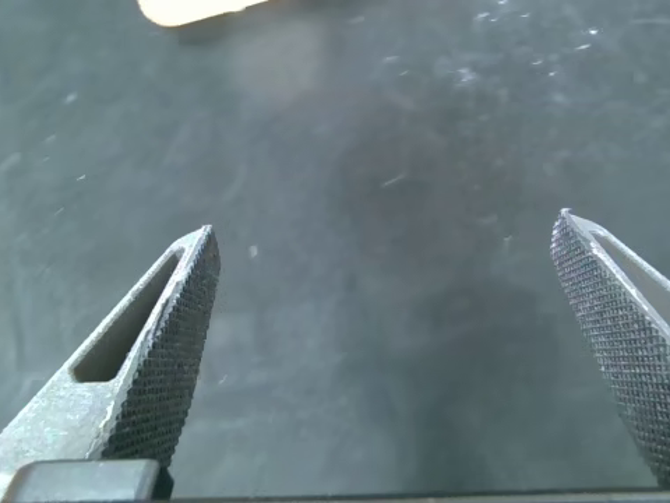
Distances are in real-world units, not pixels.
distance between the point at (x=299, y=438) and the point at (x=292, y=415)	0.014 meters
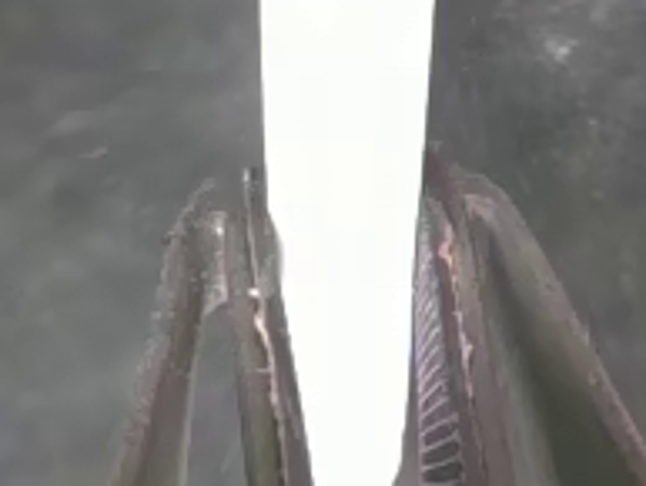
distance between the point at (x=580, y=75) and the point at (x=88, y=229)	0.078 meters
